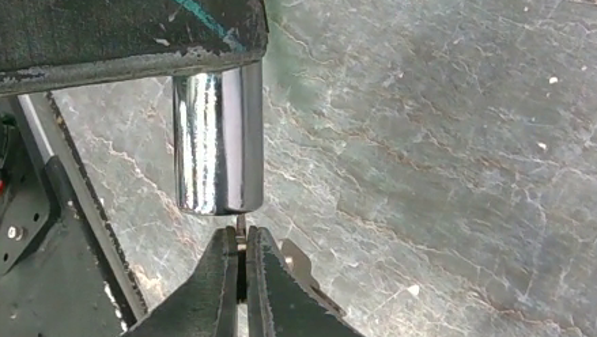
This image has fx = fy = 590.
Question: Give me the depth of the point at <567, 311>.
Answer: 208 millimetres.

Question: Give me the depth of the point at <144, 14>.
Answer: 117 millimetres.

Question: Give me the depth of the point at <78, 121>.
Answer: 403 millimetres.

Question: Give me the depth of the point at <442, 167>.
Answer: 246 millimetres.

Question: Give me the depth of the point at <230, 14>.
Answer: 122 millimetres.

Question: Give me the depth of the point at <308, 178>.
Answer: 282 millimetres.

